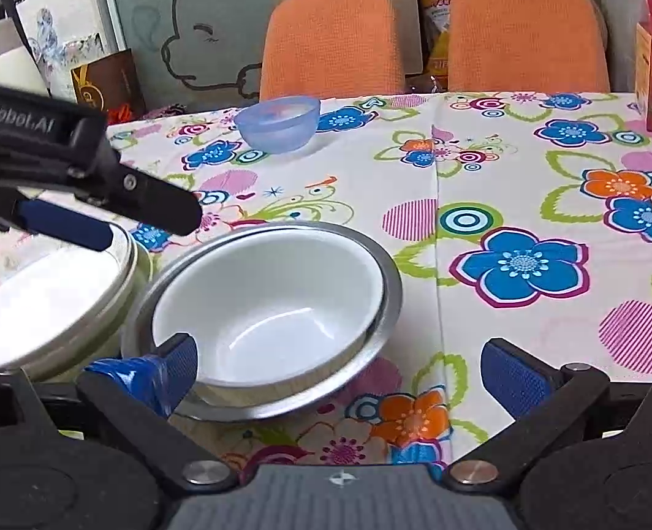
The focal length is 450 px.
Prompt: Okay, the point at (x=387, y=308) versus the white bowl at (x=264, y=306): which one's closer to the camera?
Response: the point at (x=387, y=308)

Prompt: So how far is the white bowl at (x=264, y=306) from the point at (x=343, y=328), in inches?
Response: 1.9 in

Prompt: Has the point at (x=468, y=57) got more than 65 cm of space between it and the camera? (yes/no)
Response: yes

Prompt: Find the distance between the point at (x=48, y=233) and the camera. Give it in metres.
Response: 0.216 m

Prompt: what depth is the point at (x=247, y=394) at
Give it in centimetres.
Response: 15.4 cm

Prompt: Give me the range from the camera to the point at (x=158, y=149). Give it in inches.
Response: 23.5 in

